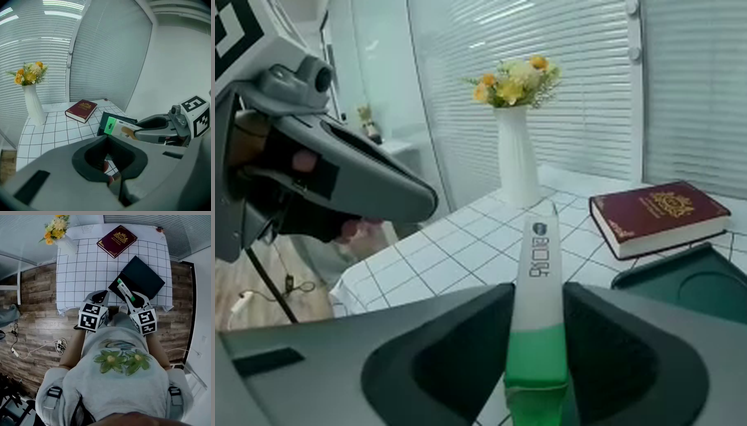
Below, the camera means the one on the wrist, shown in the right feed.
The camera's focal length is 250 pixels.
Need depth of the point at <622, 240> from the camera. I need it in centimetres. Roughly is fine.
Roughly 33 centimetres.
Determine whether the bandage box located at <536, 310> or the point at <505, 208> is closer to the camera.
The bandage box located at <536, 310>, I think.
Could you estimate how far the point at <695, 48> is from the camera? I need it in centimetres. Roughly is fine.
About 32 centimetres from the camera.
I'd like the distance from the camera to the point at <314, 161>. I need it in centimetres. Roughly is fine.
Maybe 13 centimetres.
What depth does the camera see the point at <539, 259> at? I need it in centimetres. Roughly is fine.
The point at <539, 259> sits about 13 centimetres away.
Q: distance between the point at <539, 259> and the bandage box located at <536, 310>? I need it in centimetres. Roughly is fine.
I get 3 centimetres.
